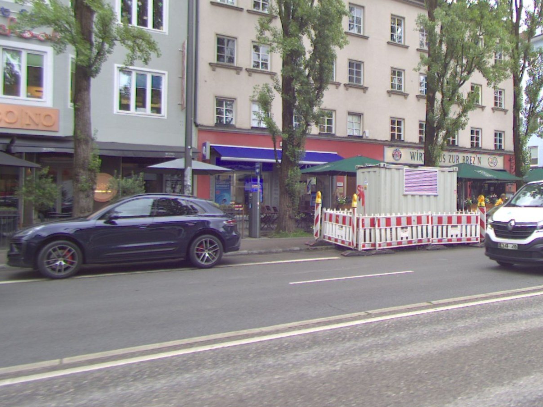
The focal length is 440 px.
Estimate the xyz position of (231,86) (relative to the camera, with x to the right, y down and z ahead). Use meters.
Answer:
(-1.96, -5.67, 22.65)

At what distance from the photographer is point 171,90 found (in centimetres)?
2147

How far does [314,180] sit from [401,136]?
20.1 ft

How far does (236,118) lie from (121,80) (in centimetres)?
539

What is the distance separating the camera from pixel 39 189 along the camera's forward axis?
1365cm

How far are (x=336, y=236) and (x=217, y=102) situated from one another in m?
15.5

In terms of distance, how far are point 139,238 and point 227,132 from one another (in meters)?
13.4

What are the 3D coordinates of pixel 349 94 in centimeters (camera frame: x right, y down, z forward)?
(455, -608, 2532)

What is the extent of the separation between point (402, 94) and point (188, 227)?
807 inches

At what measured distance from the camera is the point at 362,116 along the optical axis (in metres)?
25.6

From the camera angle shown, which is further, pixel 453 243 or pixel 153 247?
pixel 453 243

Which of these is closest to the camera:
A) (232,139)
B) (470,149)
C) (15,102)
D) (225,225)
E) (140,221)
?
(140,221)

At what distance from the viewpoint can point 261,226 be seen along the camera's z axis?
18.5 m

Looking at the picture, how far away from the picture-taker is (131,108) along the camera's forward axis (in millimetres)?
20940

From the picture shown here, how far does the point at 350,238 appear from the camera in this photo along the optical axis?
40.0 feet

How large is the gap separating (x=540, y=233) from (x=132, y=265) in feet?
28.5

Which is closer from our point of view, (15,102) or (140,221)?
(140,221)

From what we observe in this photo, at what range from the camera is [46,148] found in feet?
60.5

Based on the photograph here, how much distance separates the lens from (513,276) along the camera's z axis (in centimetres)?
768

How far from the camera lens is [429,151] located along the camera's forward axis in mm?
19833

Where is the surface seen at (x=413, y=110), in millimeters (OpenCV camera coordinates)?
(9001, -5649, 27039)

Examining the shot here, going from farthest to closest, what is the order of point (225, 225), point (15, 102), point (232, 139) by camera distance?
point (232, 139) > point (15, 102) > point (225, 225)
